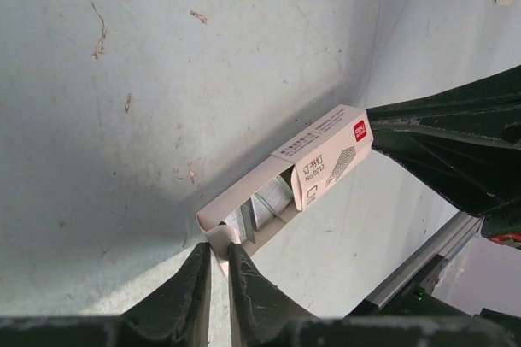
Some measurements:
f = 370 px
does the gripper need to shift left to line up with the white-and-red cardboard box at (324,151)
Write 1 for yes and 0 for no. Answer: 0
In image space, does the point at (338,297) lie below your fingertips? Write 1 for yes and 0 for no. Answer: 1.
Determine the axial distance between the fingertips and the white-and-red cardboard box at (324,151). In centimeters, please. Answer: Approx. 4.3 centimeters.
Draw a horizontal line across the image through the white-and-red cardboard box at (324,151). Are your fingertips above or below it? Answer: Below.
